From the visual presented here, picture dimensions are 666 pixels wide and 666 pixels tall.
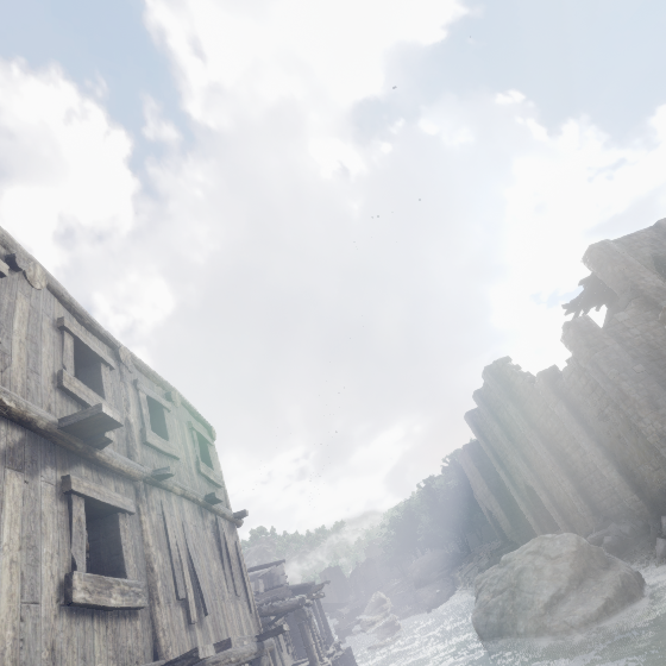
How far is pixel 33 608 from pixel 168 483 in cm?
352

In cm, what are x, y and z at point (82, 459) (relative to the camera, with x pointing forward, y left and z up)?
(523, 334, -172)

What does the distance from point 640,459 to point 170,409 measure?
21.0 metres

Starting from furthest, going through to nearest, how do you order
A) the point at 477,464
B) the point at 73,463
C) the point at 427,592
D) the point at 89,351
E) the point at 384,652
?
the point at 427,592
the point at 477,464
the point at 384,652
the point at 89,351
the point at 73,463

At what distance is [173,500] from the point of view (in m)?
7.08

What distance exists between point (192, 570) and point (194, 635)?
40.5 inches

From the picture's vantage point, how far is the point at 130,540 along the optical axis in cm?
528

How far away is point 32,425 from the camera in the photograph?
4.46 metres

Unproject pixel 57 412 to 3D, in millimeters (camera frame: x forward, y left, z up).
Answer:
(5142, 3587, -1058)

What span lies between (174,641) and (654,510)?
2234cm

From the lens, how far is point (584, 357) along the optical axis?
59.7ft

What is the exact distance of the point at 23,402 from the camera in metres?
4.37

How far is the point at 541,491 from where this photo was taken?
2727cm

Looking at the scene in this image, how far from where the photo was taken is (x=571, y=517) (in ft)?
82.8

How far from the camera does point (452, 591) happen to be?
40493 millimetres

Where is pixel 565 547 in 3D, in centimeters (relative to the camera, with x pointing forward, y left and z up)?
(1485, -958, -885)

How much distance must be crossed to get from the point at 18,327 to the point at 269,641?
330 inches

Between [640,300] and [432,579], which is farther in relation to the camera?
[432,579]

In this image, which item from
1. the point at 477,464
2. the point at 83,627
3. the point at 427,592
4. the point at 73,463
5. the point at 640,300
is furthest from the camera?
the point at 427,592

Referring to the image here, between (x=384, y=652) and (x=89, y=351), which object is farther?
(x=384, y=652)

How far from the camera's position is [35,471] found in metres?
4.28

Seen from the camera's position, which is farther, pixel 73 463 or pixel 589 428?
pixel 589 428

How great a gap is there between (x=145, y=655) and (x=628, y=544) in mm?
22686
